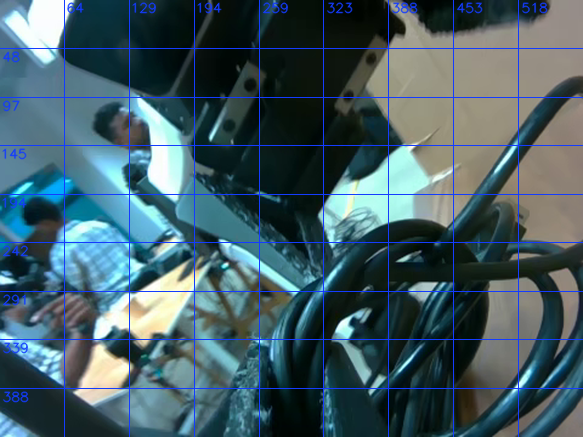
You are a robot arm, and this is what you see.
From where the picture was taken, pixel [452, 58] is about 78.1 cm away.
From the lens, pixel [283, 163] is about 17.7 cm away.
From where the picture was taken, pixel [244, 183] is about 17.4 cm away.
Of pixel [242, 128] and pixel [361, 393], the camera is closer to pixel [361, 393].
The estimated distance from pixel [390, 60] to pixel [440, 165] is 26.4 cm.
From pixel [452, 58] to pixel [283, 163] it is 75.1 cm.
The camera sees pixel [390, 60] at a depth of 81.1 cm.
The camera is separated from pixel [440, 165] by 89.6 cm.
